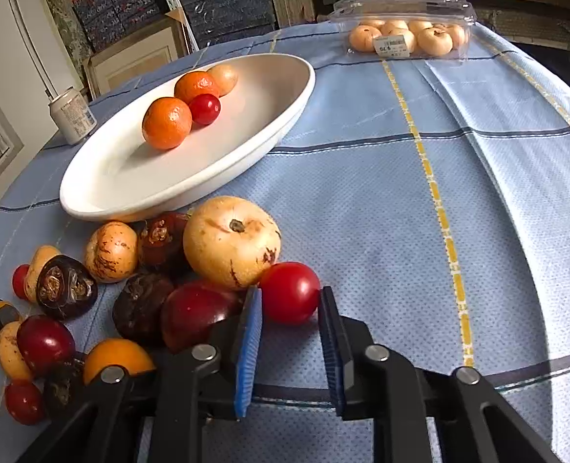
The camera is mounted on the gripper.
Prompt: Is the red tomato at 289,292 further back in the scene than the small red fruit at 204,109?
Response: No

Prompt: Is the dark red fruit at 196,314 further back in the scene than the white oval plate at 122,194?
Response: No

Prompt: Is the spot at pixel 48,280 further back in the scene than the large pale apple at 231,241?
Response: Yes

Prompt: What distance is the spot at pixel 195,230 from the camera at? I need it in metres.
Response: 0.134

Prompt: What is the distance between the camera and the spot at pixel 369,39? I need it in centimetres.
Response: 29.9

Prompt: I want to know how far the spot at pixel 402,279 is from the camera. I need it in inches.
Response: 5.2

